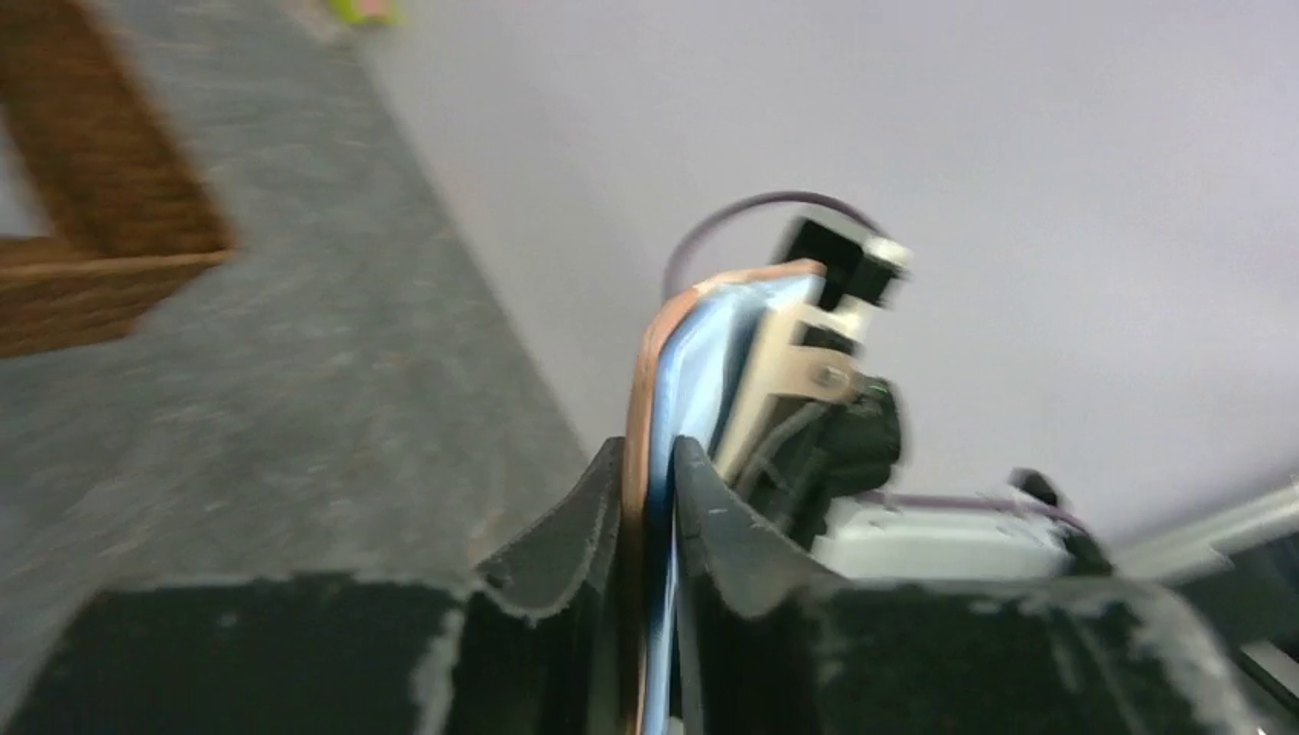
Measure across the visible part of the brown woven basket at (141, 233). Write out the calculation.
Real span ≈ 13.0 cm
Edges: (115, 52), (115, 337)
Apparent span = 337 - 52 = 285 px
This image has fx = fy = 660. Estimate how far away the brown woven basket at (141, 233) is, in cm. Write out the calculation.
Distance = focal length · real span / apparent span = 660 · 13.0 / 285 = 30.1 cm
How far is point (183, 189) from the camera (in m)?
0.309
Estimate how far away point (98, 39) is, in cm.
29.9
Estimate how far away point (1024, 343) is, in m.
0.734
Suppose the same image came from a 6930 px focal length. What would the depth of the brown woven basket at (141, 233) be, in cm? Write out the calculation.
Distance = focal length · real span / apparent span = 6930 · 13.0 / 285 = 316.1 cm
